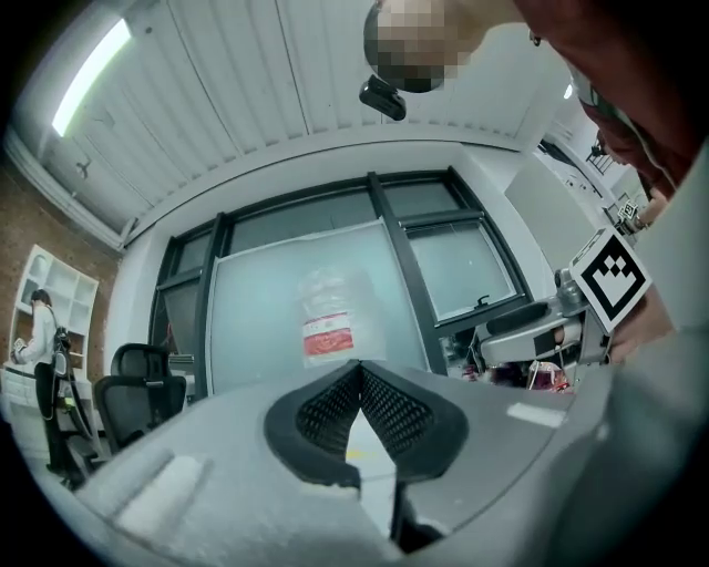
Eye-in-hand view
Depth to the point at (379, 266), please. Report lengths in millimetres. Number only. 1207
depth from camera for the point at (473, 258)
Report lengths in millimetres. Number only. 1188
What's the range from the camera to the point at (314, 286) (millimetres)? Number only. 452
